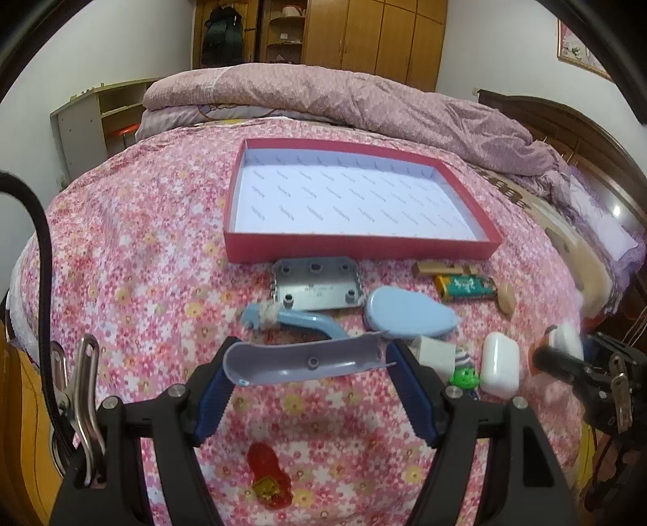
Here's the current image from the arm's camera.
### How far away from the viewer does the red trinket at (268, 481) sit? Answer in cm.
9.6 cm

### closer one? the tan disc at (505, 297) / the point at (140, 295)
the point at (140, 295)

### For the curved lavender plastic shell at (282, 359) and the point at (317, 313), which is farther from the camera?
the point at (317, 313)

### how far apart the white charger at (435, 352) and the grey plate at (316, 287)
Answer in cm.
9.6 cm

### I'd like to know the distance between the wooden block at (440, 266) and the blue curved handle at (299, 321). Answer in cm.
14.0 cm

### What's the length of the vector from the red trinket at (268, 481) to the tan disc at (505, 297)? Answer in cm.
24.8 cm

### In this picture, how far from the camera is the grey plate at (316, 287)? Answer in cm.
18.1 cm

